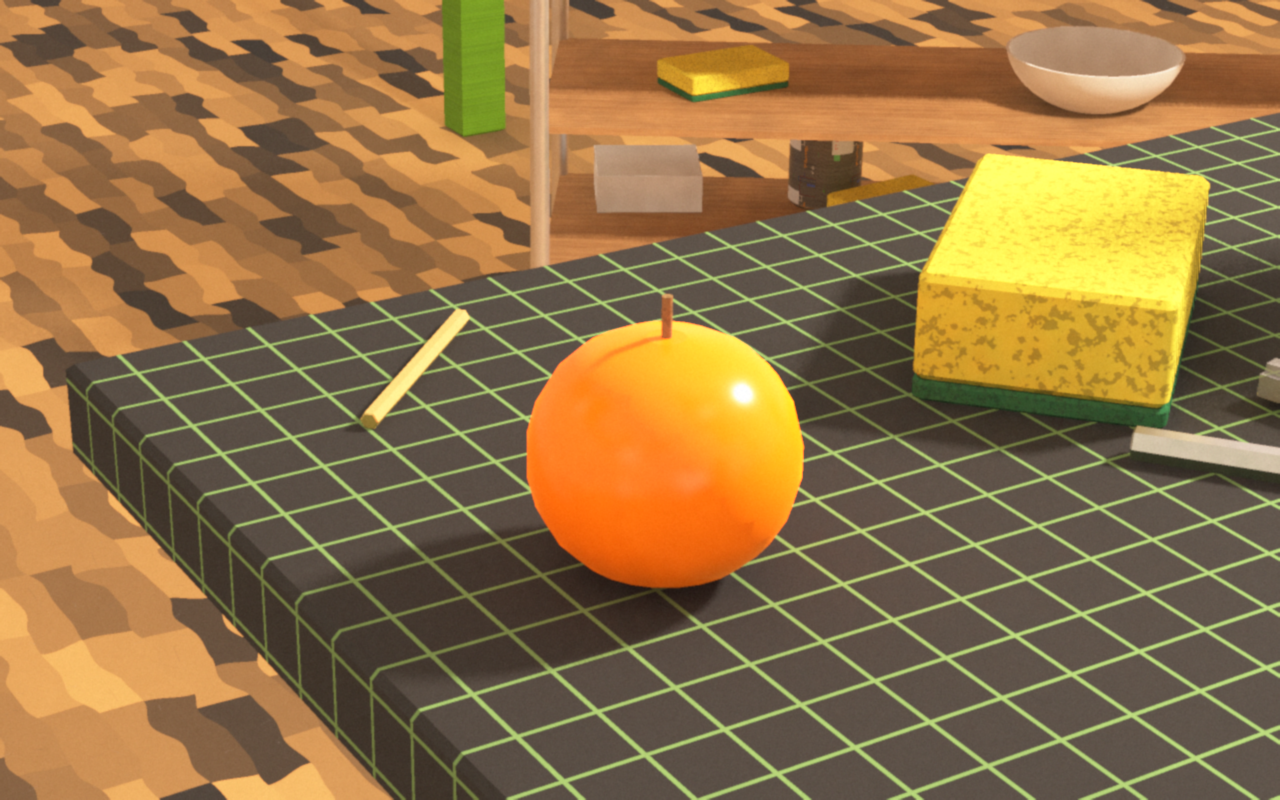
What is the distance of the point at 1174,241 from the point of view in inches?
27.66

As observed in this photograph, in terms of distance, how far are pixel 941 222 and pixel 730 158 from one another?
2783 mm

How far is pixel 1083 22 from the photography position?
4.248 m

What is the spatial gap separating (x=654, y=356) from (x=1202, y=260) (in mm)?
284

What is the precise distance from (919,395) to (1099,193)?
0.311 feet

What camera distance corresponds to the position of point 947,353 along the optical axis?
0.684 m

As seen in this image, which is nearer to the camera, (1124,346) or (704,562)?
(704,562)

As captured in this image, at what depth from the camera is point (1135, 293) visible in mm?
667

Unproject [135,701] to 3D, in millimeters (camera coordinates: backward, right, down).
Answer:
(-2232, -448, 268)

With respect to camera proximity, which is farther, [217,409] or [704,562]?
[217,409]

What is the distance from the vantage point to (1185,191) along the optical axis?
74.0 cm

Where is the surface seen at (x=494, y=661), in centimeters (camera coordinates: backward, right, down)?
(-56.2, -3.3, 5.8)

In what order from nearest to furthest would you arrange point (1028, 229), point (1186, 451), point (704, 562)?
point (704, 562)
point (1186, 451)
point (1028, 229)

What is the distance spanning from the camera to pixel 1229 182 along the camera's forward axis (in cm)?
85.9

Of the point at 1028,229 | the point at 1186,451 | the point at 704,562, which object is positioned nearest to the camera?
the point at 704,562

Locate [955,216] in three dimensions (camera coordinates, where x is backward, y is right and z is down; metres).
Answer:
(-0.719, 0.090, -0.052)

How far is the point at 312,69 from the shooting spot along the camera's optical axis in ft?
12.954

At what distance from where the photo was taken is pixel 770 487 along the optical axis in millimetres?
570

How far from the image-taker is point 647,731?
53.6 centimetres

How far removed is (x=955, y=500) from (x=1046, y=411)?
0.059 metres

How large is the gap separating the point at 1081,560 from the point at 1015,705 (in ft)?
0.235

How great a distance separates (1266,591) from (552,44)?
2.029 meters
